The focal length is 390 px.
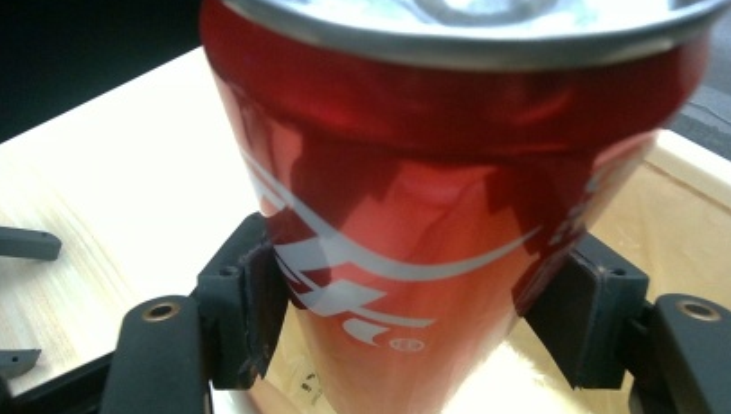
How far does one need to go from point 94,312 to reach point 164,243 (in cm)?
6.1

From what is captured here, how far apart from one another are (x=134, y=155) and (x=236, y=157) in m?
0.092

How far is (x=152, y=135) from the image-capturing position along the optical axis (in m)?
0.352

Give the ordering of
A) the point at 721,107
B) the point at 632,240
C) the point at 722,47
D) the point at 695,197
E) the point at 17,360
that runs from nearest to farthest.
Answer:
the point at 695,197 → the point at 632,240 → the point at 17,360 → the point at 721,107 → the point at 722,47

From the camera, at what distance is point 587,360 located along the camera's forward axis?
2.91 inches

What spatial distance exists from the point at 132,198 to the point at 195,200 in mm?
53

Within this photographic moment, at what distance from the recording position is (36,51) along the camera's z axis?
700mm

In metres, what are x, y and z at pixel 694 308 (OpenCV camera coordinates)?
(0.054, 0.017, 0.065)

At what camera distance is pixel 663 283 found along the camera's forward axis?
0.524 ft

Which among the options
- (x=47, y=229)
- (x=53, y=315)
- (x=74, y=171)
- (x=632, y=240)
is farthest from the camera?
(x=74, y=171)

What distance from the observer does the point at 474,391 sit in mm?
218

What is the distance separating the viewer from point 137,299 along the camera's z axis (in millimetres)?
264

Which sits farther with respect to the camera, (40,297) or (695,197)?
(40,297)

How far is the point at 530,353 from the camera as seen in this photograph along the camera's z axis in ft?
0.746

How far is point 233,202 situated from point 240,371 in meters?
0.249

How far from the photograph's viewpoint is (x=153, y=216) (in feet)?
0.989

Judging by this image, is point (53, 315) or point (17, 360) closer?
point (17, 360)

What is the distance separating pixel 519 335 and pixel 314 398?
0.406 ft

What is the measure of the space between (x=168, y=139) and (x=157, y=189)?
2.24 inches

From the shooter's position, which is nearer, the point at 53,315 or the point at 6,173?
the point at 53,315

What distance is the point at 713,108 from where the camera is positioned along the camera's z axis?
120.0 centimetres

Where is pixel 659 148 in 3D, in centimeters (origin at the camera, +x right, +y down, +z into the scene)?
(9.9, -2.0, 13.1)

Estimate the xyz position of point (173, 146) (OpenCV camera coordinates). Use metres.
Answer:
(-0.169, -0.053, 0.343)
